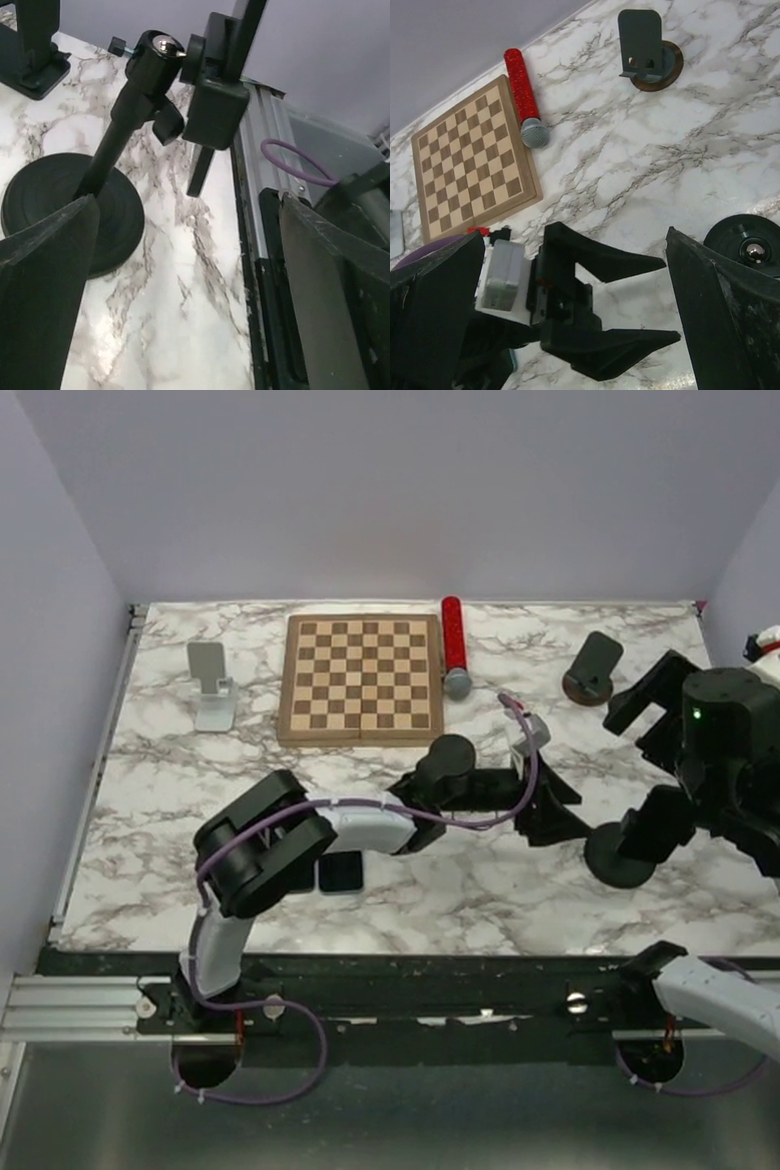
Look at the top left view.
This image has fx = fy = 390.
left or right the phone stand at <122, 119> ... left
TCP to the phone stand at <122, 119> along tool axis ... 8.7cm
